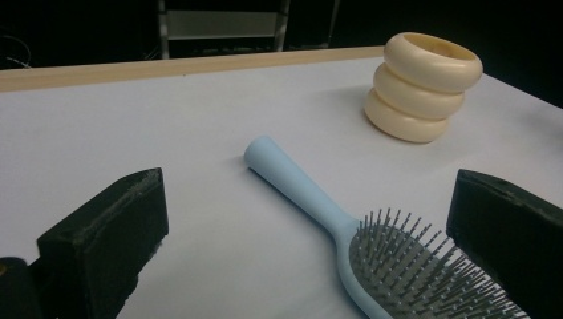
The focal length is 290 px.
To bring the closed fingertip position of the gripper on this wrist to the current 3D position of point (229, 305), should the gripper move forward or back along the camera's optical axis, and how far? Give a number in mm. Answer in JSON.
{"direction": "forward", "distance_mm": 54}

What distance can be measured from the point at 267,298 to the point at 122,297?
0.125m

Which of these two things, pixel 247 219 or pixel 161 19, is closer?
pixel 247 219

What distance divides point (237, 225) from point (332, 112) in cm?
20.7

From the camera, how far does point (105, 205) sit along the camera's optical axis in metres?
0.063

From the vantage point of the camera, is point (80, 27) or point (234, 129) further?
point (80, 27)

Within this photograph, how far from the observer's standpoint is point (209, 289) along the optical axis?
173 millimetres

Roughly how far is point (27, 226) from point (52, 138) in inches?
3.58

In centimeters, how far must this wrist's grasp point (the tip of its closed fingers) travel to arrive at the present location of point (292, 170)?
11.8

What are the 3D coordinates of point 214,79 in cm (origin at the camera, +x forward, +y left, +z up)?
(37.0, 8.6, 10.3)

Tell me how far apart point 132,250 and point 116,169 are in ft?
0.617

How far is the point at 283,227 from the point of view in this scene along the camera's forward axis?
0.216 m

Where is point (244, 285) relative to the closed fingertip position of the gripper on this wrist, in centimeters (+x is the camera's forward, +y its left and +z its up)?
(6.5, 3.2, -7.0)

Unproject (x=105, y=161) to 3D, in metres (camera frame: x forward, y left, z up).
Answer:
(0.234, 0.143, -0.002)

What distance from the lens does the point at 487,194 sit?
0.257 feet

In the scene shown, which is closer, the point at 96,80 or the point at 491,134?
the point at 96,80

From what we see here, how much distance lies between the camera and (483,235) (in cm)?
8.0

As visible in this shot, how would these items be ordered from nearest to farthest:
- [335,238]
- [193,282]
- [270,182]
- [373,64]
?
[193,282] < [335,238] < [270,182] < [373,64]

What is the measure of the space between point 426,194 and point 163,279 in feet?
0.777

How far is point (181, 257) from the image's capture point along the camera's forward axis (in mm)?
185

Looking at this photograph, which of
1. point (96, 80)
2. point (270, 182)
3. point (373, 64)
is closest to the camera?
point (270, 182)

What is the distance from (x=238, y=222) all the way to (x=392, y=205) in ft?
0.449

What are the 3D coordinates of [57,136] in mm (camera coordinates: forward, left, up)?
(245, 192, 20)

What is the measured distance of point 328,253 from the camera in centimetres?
20.7

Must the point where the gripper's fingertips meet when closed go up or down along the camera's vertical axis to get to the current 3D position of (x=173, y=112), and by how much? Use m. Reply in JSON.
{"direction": "up", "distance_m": 0.057}

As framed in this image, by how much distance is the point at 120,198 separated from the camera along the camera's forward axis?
0.218ft

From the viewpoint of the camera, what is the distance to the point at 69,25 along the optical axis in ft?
4.044
